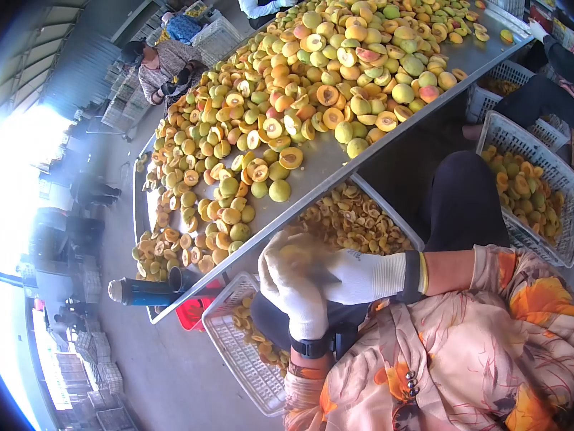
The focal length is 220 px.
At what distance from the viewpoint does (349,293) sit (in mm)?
278

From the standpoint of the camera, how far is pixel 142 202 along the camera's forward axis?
108.9cm

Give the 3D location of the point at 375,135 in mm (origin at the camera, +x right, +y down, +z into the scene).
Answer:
(222, -207, 503)

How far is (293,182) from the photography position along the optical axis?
2.059ft

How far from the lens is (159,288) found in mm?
668

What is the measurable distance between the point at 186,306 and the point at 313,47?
4.098ft

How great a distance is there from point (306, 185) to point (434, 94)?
437 millimetres

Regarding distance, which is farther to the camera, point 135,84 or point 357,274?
point 135,84

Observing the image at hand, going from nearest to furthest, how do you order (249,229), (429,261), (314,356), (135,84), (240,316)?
(429,261) < (314,356) < (249,229) < (240,316) < (135,84)

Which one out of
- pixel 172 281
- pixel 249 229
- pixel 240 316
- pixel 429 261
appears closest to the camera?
pixel 429 261

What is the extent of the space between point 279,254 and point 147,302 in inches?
25.73

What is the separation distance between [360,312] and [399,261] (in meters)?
0.187

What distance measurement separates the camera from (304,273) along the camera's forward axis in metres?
0.303

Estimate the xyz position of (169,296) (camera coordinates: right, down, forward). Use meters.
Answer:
(-0.445, 0.296, 0.705)

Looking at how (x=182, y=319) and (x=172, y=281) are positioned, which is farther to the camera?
(x=182, y=319)

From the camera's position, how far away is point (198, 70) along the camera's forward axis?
48.31 inches

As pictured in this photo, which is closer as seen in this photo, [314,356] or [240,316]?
[314,356]

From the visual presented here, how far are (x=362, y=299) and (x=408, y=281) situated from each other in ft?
0.219

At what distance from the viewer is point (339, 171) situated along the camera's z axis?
0.491 meters

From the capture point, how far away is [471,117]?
0.648m

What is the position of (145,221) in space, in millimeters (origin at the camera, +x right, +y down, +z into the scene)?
(-783, 26, 1037)

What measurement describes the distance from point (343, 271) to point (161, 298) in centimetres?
71.4

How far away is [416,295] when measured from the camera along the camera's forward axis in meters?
0.248
